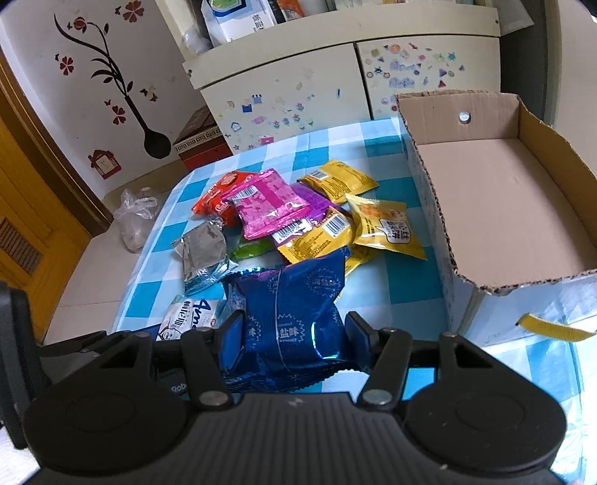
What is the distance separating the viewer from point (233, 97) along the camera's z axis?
40.9cm

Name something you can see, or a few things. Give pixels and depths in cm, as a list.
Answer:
- blue bag (294, 317): 12.1 cm

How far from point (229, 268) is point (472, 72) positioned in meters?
0.49

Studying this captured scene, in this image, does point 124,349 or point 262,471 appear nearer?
point 262,471

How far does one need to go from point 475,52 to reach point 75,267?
1.64 metres

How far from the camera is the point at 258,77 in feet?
1.25

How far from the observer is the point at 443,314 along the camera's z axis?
7.75 inches

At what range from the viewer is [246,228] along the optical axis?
0.25m

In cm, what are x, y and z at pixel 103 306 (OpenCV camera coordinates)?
(-67.8, 19.9, 80.0)

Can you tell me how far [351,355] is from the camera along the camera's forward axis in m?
0.11

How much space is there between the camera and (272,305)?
0.417ft

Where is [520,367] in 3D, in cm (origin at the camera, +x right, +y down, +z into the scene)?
(17.2, 8.9, 14.5)

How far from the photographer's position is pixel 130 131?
923 millimetres

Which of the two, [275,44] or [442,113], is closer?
[442,113]

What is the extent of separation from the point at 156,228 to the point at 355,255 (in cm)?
34.6

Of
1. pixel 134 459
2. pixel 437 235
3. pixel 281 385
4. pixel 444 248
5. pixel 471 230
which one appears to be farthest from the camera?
pixel 471 230

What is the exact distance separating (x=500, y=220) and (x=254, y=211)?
0.808ft

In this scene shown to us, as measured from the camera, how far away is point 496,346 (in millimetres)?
163
